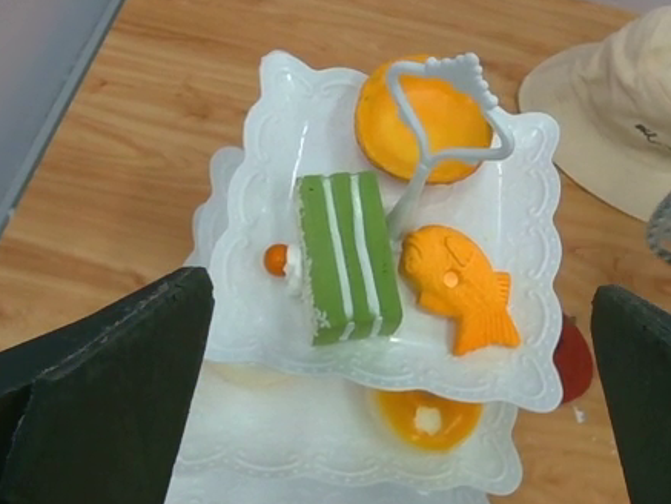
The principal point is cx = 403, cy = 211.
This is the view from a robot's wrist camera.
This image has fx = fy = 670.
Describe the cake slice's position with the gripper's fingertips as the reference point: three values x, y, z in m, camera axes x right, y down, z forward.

(-0.021, 0.000, 0.105)

